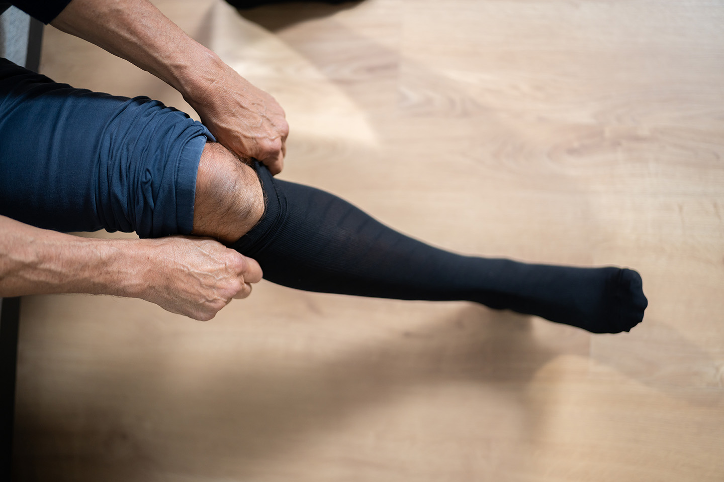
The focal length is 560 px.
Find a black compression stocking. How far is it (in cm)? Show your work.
Location: (424, 270)
Endpoints: (253, 230), (641, 311)
Size in the image = √((641 - 253)² + (311 - 230)²) = 396 px
True size ≈ 46.0 cm
Depth = focal length × true size / size in the image = 560 × 46.0 / 396 = 65.1 cm
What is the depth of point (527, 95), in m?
0.828
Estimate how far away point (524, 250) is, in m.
0.799
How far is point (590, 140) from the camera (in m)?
0.811
